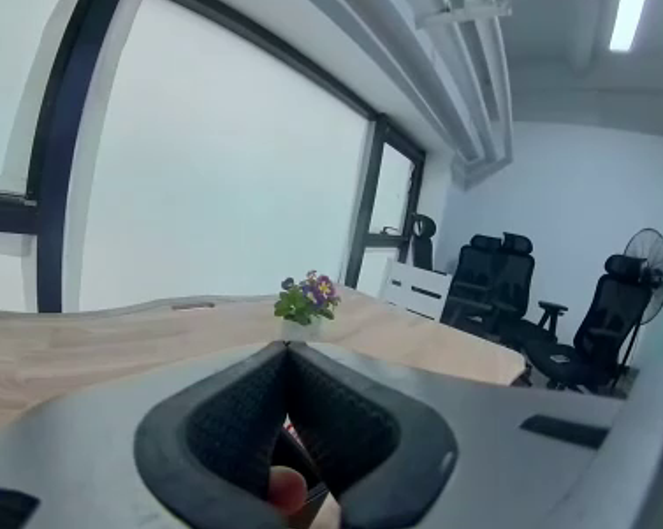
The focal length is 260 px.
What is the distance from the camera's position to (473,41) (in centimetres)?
105.9

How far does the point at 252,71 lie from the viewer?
900 mm

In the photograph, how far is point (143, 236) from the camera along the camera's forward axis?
78.8 centimetres

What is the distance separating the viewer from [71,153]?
18.04 inches

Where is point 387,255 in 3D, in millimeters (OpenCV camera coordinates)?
(496, -72, 2369)

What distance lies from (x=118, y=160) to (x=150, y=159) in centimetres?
11.1

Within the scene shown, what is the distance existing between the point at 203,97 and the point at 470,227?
3152 mm

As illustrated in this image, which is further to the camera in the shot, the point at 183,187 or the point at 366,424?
the point at 183,187

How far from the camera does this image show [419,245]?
1.684m

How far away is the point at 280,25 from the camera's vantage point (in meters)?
0.786

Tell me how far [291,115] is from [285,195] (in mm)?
406

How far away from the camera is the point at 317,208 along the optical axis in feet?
4.899

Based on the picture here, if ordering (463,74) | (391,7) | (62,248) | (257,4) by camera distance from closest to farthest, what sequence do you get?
1. (62,248)
2. (257,4)
3. (391,7)
4. (463,74)

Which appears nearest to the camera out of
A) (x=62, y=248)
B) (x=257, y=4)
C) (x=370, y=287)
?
(x=62, y=248)

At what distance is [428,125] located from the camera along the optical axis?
168.7cm

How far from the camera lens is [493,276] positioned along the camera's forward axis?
2.436 m

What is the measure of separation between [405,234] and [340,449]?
254.4 cm

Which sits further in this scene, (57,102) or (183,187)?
(183,187)

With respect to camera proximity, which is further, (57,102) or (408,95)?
(408,95)

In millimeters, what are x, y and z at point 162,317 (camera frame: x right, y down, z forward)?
(-382, 136, 540)

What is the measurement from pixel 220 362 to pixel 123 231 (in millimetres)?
932

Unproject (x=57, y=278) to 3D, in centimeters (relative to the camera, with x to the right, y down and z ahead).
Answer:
(-77.3, 7.9, 52.5)

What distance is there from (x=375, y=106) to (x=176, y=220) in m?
1.389
